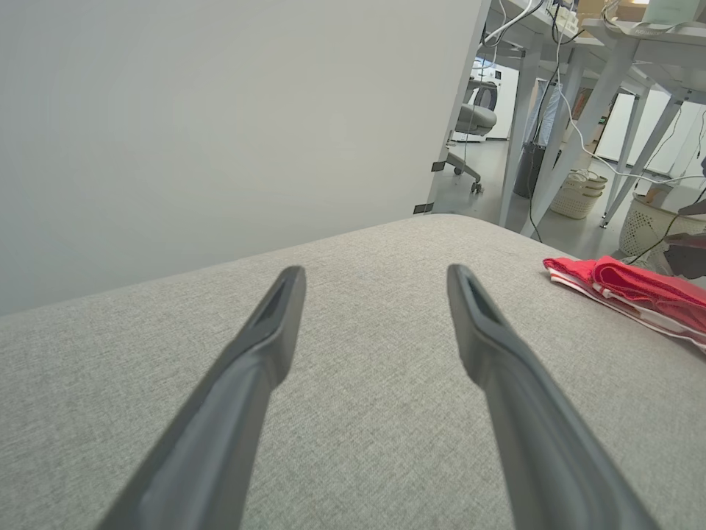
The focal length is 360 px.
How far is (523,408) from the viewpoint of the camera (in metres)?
0.065

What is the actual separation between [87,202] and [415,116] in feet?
1.681

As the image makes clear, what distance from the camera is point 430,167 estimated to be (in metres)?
0.732

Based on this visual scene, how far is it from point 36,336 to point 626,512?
0.273m

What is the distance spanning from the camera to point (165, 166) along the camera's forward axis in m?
0.425

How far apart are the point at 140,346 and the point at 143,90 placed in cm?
30.3

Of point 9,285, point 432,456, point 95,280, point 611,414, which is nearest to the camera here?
point 432,456

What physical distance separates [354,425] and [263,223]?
1.369 feet

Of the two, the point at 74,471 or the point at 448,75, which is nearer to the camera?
the point at 74,471

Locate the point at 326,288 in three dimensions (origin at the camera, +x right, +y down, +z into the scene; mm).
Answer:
(-21, 19, 290)

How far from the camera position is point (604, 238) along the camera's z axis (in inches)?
72.67

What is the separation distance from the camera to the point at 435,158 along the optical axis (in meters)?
0.730

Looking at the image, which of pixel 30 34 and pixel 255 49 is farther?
pixel 255 49

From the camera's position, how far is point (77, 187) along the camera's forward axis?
382 mm

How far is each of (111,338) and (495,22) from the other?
104.7 cm

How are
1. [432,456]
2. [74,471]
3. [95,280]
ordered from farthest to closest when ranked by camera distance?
[95,280] → [432,456] → [74,471]

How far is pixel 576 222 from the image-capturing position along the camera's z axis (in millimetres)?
2012

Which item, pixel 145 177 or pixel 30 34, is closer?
pixel 30 34

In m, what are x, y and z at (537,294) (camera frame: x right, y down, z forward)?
(0.176, 0.028, 0.338)

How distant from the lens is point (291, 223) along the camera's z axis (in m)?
0.578

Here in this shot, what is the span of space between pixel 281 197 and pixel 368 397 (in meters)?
0.407

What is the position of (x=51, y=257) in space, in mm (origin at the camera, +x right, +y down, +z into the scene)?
(-337, -9, 398)

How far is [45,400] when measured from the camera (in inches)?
6.53
